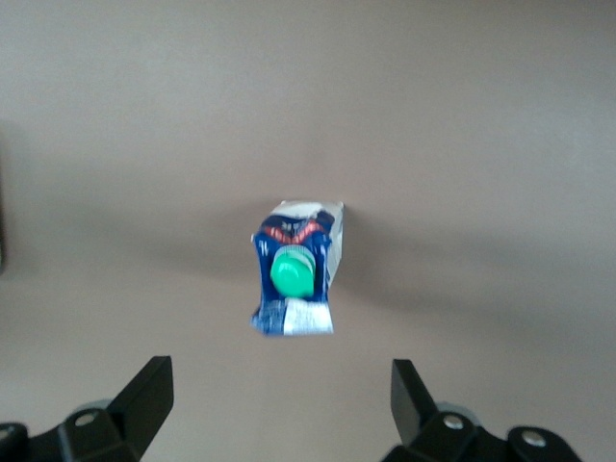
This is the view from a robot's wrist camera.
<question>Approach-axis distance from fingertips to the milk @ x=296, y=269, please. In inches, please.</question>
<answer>4.0</answer>
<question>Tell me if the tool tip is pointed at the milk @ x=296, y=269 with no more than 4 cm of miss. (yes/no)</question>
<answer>yes</answer>
